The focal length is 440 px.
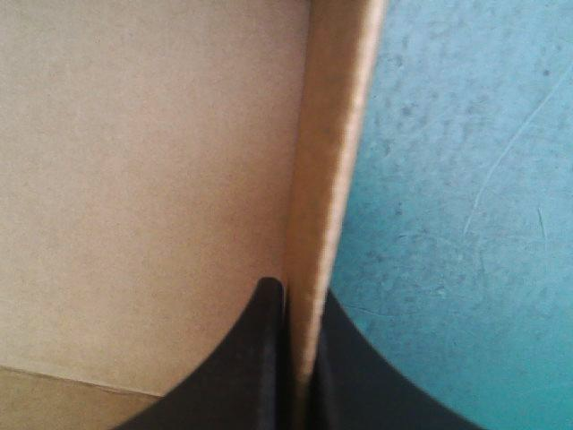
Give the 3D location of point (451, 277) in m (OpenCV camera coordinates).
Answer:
(0.067, 0.034, 0.179)

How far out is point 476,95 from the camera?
0.544 feet

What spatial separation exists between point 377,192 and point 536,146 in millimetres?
61

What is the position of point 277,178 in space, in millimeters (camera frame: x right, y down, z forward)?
(-3, -6, 172)

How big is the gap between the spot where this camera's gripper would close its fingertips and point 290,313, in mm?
14

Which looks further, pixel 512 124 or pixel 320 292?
pixel 512 124

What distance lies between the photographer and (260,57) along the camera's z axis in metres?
0.165

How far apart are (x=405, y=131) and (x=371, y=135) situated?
0.042 feet

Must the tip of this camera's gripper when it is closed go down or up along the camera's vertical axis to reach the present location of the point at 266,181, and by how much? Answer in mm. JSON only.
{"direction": "up", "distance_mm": 37}

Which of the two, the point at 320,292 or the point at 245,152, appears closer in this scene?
the point at 320,292

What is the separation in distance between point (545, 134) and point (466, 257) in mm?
55

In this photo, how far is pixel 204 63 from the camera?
16.7cm

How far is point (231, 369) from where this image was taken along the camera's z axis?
7.6cm

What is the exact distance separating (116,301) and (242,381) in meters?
0.131

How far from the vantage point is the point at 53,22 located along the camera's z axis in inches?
6.58

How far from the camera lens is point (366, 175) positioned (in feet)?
0.570

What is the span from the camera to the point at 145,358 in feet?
0.622

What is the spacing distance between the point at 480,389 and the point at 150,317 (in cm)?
14.1

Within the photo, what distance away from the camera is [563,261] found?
17.5cm

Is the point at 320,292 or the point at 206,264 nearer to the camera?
the point at 320,292

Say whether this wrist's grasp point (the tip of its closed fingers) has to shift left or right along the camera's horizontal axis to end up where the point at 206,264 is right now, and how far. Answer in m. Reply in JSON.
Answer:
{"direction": "left", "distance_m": 0.034}

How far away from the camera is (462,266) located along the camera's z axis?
17.8cm

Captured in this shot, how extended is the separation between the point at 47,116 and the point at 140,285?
0.076m

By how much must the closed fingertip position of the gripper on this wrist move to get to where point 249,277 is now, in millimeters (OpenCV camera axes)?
(-16, 2, 57)

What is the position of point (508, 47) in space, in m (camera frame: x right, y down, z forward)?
(0.081, -0.053, 0.162)
